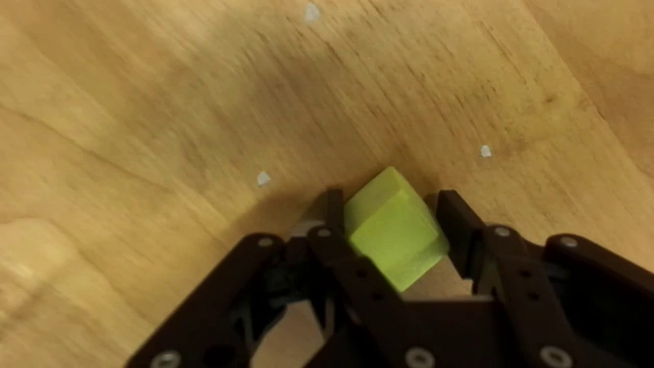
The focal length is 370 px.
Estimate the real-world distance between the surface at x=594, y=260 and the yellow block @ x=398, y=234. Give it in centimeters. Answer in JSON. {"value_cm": 6.2}
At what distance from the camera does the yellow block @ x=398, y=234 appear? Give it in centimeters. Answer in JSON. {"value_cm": 14.5}
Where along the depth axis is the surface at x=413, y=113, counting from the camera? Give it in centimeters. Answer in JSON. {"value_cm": 16.3}
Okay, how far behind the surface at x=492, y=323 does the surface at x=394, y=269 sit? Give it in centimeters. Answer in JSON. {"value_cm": 5.8}
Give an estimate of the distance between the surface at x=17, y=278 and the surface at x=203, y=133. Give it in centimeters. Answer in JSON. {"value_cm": 11.1}
